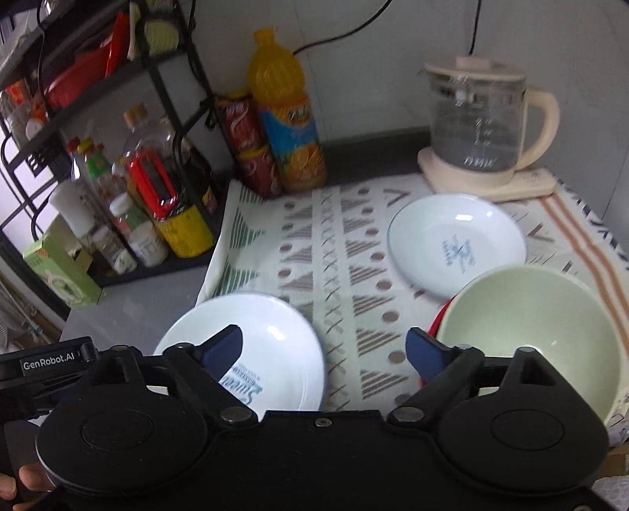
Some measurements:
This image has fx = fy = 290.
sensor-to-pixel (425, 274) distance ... 13 in
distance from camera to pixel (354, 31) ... 14 in
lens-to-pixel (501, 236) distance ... 13 in
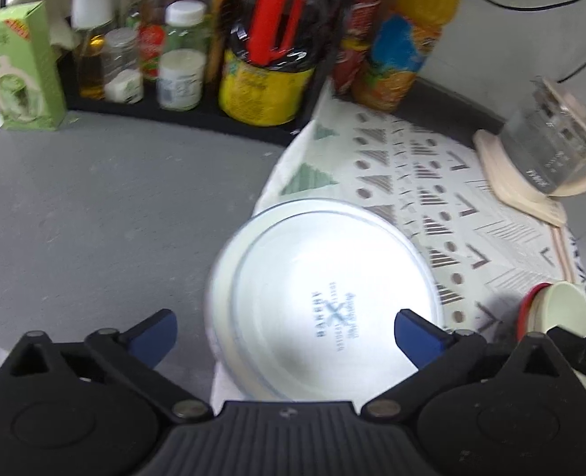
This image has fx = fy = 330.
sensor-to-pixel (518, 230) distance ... 17 in
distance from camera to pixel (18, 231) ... 10 in
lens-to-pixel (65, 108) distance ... 13 in
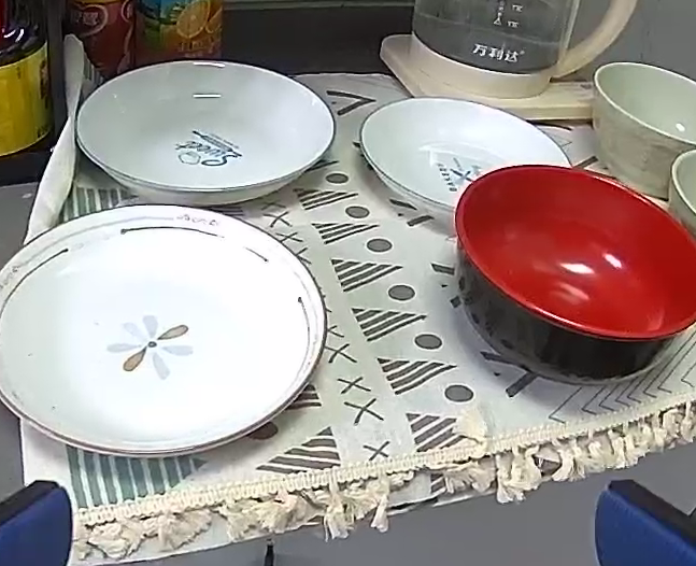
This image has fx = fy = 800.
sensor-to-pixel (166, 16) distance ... 26 in
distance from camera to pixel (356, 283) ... 21 in
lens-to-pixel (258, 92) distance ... 26 in
